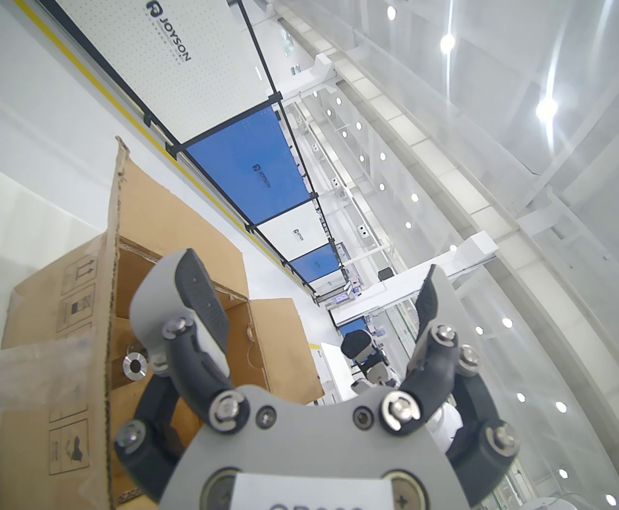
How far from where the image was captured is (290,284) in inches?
180.41

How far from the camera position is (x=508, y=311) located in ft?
15.996

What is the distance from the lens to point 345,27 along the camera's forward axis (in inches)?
235.69

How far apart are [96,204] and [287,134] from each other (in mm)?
1897

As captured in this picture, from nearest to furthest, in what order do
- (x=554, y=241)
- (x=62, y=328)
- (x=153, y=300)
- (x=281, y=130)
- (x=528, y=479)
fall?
(x=153, y=300), (x=62, y=328), (x=281, y=130), (x=554, y=241), (x=528, y=479)

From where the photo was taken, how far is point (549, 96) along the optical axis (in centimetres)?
304.6

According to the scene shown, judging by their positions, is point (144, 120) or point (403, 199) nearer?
point (144, 120)

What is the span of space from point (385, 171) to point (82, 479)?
740.6 cm

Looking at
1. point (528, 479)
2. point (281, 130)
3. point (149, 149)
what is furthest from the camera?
point (528, 479)

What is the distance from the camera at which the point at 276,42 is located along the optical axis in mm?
6516

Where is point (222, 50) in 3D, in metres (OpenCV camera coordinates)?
(-0.722, -1.580, 1.686)

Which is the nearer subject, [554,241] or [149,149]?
[149,149]

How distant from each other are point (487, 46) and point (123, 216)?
18.437ft

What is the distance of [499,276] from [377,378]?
576.3cm

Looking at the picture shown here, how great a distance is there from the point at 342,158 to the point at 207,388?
8507 millimetres

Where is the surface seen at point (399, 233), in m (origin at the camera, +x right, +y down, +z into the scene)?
(2.586, -0.667, 7.084)

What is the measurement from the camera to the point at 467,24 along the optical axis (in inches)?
138.83

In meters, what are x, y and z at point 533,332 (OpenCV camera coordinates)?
(4.413, 1.587, 4.407)

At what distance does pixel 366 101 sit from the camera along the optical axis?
6042mm

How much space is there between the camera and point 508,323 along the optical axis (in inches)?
195.43

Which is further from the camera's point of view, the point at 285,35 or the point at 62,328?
the point at 285,35

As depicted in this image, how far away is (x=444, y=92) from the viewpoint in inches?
181.42

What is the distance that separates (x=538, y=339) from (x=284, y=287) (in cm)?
518.6
